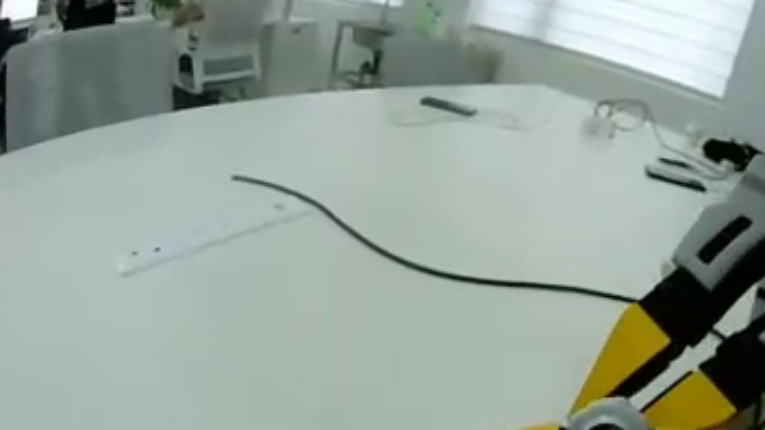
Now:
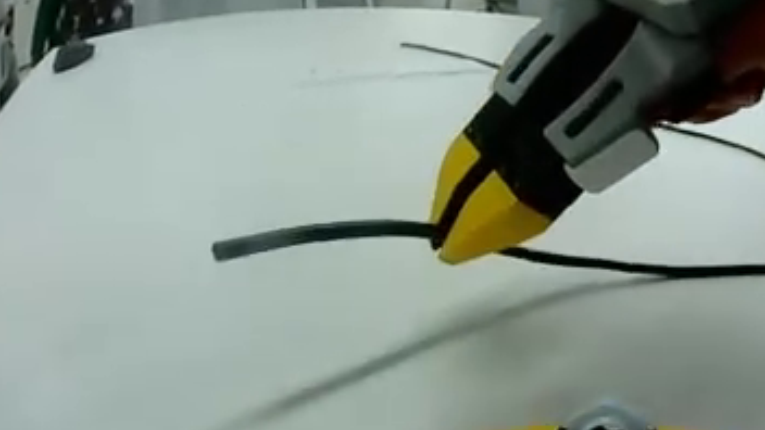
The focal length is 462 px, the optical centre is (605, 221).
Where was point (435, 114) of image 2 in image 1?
[231, 316]
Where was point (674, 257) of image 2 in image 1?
out of view
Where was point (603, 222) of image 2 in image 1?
out of view
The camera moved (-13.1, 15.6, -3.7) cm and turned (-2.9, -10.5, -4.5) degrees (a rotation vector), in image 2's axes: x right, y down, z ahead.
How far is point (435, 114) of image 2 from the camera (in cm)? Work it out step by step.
Match in image 1: (231, 316)
Lens distortion: too large to triangulate
Depth by eye: about 43.2 cm
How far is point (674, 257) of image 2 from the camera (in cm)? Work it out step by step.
Match in image 1: out of view, so can't triangulate
Depth by eye: about 31.7 cm
